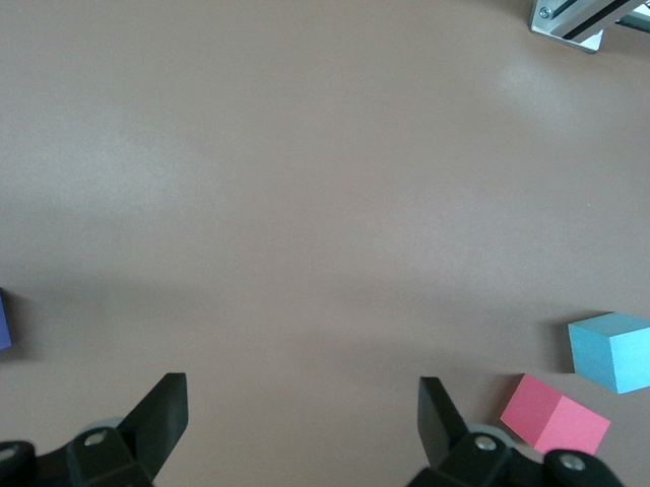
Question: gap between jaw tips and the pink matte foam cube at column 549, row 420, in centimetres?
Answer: 32 centimetres

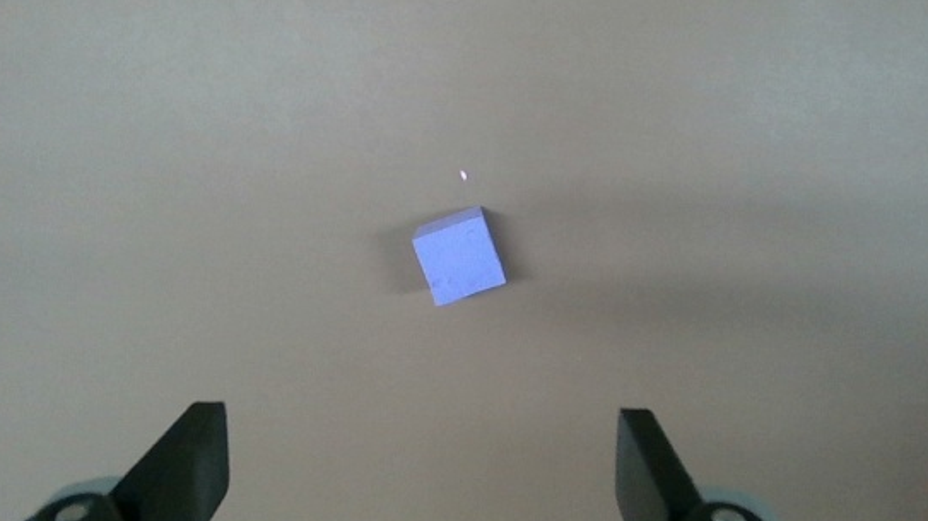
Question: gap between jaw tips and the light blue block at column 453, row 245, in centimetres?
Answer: 38 centimetres

